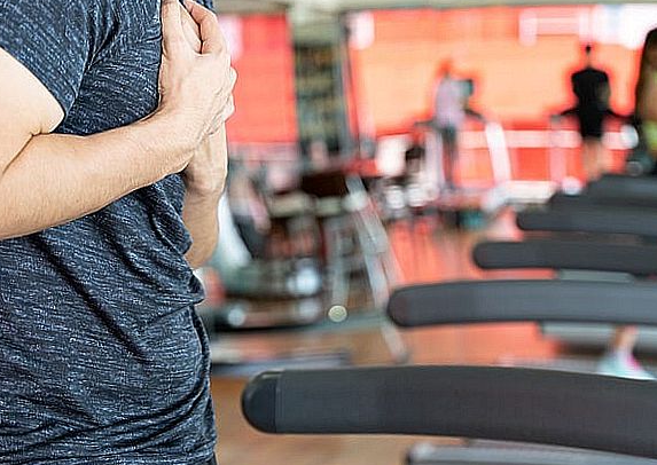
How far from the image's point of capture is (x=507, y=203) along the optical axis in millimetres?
5048

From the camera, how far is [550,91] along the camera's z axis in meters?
5.40

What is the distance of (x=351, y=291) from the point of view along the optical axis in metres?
5.44

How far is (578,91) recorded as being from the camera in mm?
5394

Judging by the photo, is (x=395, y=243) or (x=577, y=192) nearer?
(x=577, y=192)

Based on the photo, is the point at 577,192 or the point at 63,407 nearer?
the point at 63,407

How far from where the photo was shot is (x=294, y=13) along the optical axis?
9.48 ft

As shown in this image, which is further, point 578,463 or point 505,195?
point 505,195

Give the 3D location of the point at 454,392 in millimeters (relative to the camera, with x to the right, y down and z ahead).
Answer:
(122, 155, 1251)

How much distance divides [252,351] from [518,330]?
100cm

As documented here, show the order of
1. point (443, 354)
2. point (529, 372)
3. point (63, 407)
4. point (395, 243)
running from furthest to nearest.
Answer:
point (395, 243)
point (443, 354)
point (529, 372)
point (63, 407)

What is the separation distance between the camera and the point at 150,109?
944 millimetres

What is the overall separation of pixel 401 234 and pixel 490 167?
51 cm

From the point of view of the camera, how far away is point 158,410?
107 centimetres

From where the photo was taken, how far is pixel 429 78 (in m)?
4.35

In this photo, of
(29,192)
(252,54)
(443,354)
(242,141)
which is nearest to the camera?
(29,192)

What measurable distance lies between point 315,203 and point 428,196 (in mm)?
818

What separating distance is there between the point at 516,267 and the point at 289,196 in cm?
234

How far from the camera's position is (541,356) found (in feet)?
14.5

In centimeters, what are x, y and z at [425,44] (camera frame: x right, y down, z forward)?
(34, -65, 447)

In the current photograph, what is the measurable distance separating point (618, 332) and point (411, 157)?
1.21 m

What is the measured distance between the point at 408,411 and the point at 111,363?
0.36 meters

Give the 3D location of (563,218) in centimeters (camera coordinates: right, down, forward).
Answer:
(58, -4, 320)
